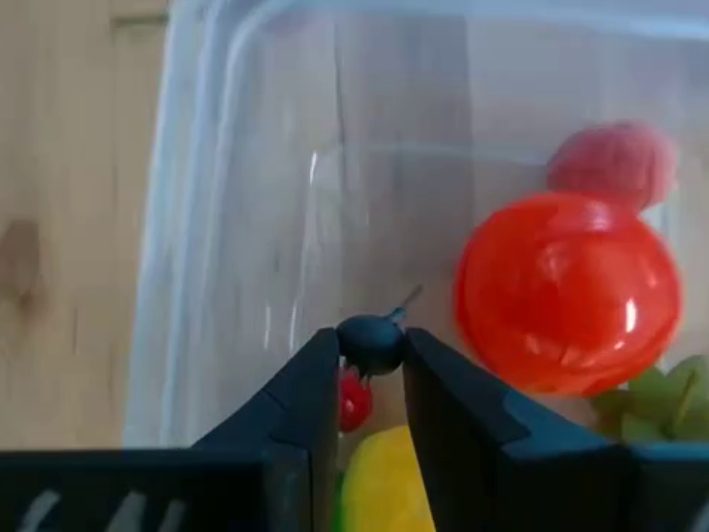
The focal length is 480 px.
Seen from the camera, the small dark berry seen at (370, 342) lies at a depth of 10.2 cm.
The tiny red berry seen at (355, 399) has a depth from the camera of 14.4 cm.
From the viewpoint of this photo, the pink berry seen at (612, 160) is 13.2 cm away.
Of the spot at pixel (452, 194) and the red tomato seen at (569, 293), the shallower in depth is the red tomato seen at (569, 293).
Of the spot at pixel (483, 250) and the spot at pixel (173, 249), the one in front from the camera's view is the spot at pixel (483, 250).
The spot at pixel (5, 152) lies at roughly 15.5 cm from the camera.
